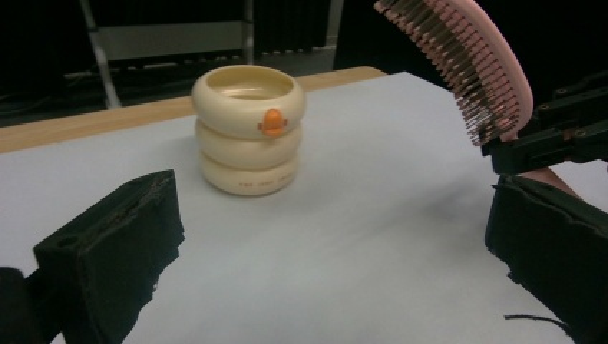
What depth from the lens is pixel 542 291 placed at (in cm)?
7.3

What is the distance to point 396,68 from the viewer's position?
3.944 ft

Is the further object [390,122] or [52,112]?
[52,112]

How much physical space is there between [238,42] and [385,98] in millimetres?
1484

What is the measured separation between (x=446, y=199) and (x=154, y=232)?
12.73 inches

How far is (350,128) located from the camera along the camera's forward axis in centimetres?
43.6

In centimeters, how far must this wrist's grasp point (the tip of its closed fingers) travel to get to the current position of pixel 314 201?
19.8

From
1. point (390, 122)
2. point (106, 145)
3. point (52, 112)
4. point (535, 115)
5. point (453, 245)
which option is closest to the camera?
point (535, 115)

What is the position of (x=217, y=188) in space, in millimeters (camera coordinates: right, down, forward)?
(-86, 16, 309)

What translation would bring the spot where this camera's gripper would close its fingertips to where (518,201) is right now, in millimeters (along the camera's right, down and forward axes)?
(44, 0, -37)

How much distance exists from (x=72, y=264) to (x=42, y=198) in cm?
29.1

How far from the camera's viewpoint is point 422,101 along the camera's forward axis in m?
0.538

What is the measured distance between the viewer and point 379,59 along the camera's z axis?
4.158 ft

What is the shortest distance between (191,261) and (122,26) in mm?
1590

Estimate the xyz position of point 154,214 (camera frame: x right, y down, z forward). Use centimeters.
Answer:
(-3.6, 1.0, 7.5)

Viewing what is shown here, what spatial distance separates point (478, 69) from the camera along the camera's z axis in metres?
0.182

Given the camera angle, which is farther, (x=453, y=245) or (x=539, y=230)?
(x=453, y=245)

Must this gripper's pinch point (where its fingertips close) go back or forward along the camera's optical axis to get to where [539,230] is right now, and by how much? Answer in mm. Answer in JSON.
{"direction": "back", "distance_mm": 42}

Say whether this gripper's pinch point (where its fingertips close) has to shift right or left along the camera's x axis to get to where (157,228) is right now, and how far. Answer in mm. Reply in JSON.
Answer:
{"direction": "left", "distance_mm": 46}

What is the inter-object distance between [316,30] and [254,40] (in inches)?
20.49

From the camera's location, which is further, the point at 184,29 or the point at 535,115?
the point at 184,29

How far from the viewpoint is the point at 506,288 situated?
0.255 m

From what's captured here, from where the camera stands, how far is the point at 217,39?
5.585 ft

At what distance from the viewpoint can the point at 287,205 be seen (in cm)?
30.1

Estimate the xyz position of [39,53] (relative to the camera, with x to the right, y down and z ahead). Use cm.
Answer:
(-110.5, -49.7, 129.1)

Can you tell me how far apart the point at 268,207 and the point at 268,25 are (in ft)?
7.005

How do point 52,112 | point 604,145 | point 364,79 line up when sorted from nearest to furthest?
1. point 604,145
2. point 364,79
3. point 52,112
